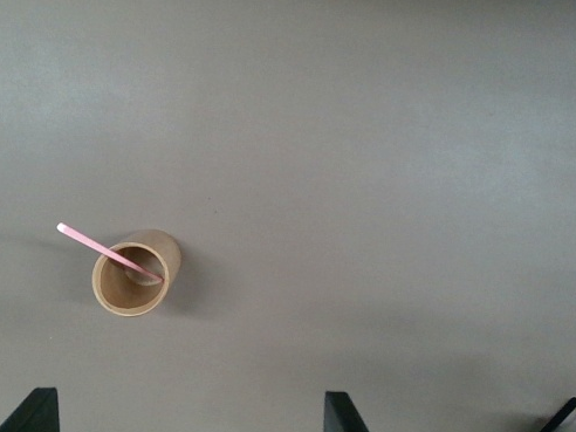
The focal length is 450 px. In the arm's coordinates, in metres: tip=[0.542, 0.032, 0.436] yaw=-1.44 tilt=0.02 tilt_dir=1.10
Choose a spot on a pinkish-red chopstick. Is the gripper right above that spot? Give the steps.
Pinkish-red chopstick: at (108, 252)
Spot straight below the gripper: (220, 247)
Error right in the picture ≈ -0.111 m
Error up in the picture ≈ 0.014 m
Picture right, in the arm's axes = (cos(yaw), sin(yaw)) = (cos(-1.44), sin(-1.44)) = (0.130, -0.991)
Picture up, in the arm's axes = (-sin(yaw), cos(yaw)) = (0.991, 0.130)
Move = error right × picture right + error up × picture up = -0.111 × (0.130, -0.991) + 0.014 × (0.991, 0.130) = (-0.001, 0.112) m
New position = tip + move = (0.542, 0.032) + (-0.001, 0.112) = (0.541, 0.144) m
Length of the move = √((-0.001)² + 0.112²) = 0.112 m
Lined up (within 0.02 m)? 0.112 ≥ 0.02, so no
